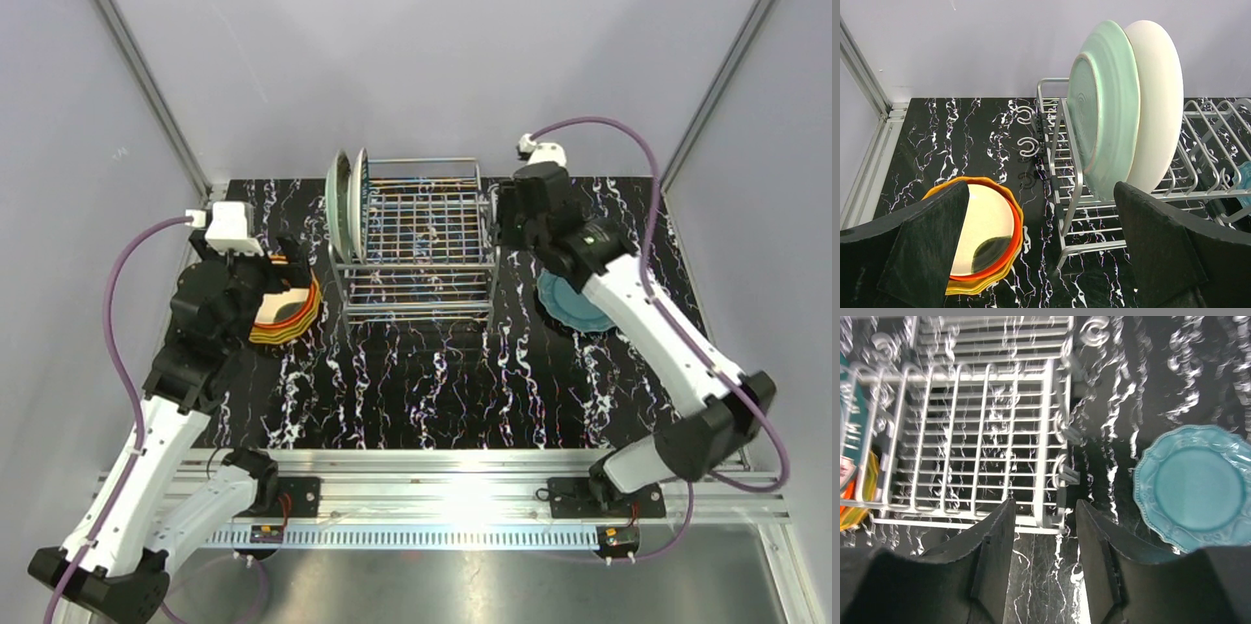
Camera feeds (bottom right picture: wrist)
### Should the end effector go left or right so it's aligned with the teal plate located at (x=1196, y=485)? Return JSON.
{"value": "right"}

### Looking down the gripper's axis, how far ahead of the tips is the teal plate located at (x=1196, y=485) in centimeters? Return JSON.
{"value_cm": 16.4}

